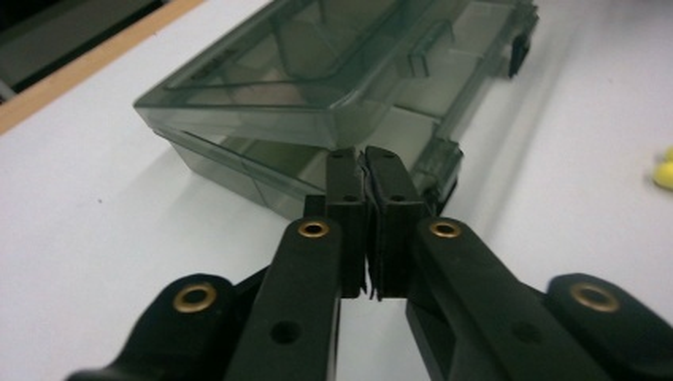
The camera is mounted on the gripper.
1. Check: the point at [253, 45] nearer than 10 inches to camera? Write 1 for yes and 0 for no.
1
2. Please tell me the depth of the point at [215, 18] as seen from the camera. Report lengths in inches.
Somewhere near 12.8 inches.
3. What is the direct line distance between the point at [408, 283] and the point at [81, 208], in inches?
Looks like 7.7 inches.
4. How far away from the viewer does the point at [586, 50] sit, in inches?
8.4 inches, roughly.
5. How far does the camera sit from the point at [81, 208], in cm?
Around 19.4 centimetres.
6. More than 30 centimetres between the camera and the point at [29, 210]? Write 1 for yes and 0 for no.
0
